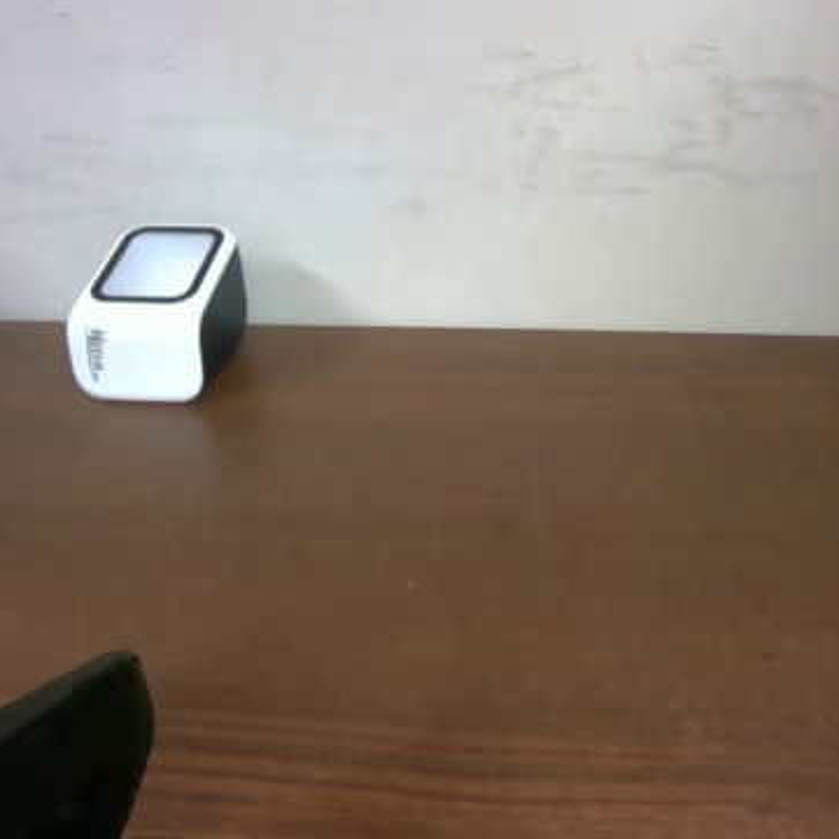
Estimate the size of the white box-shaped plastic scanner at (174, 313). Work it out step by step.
True size ~ 11.7 cm
Opposite edges: (71, 313), (245, 313)
Apparent size = 245 - 71 = 174 px
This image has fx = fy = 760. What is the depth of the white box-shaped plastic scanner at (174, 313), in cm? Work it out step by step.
Depth = focal length * true size / apparent size = 760 * 11.7 / 174 = 51.1 cm
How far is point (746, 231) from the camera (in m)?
0.590
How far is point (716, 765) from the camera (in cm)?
27.8
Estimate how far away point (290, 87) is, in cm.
54.5
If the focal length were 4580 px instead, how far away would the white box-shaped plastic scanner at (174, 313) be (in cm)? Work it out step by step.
Depth = focal length * true size / apparent size = 4580 * 11.7 / 174 = 308.0 cm
